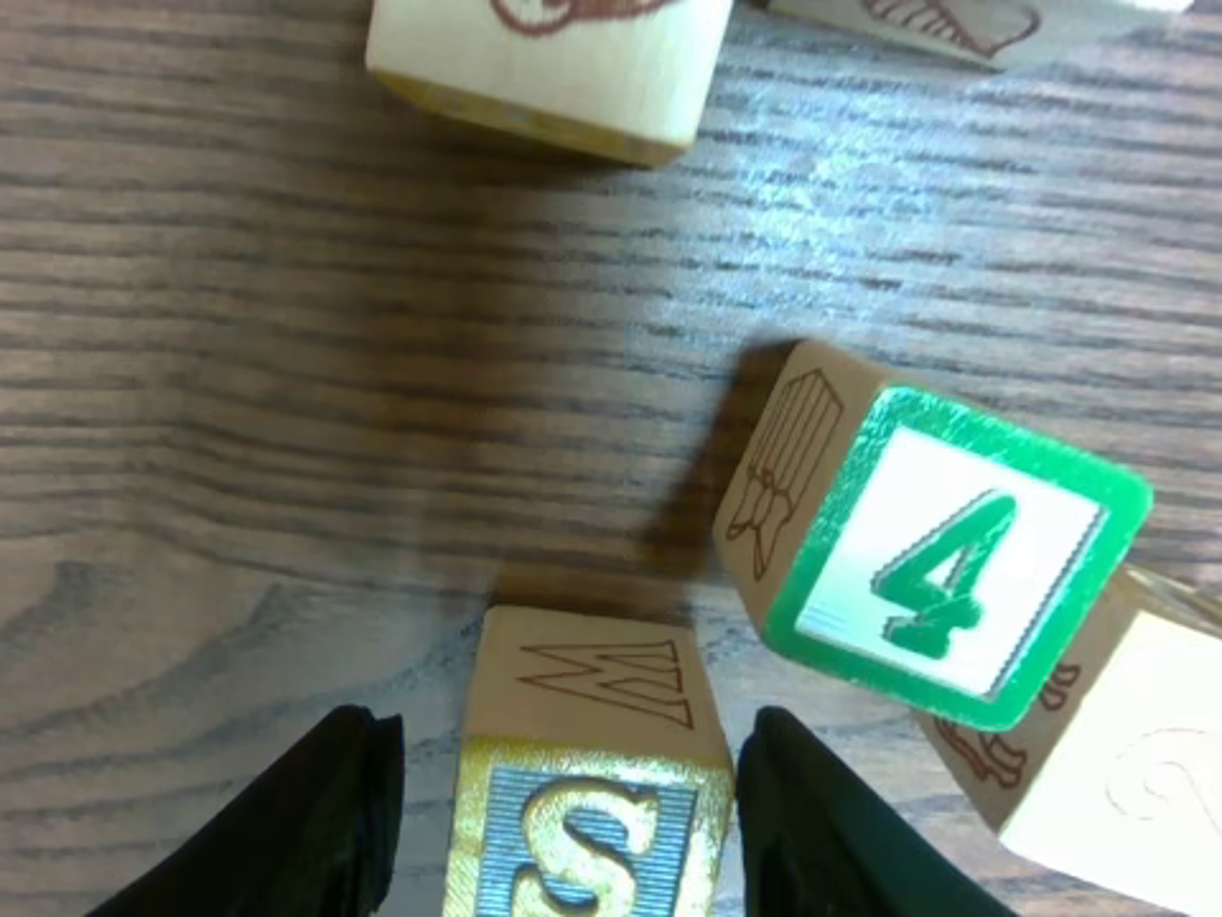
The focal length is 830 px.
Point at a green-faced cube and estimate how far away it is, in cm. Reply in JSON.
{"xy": [925, 533], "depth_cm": 8.1}
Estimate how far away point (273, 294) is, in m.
0.11
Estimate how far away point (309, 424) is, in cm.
11.1
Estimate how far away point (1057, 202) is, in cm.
10.0
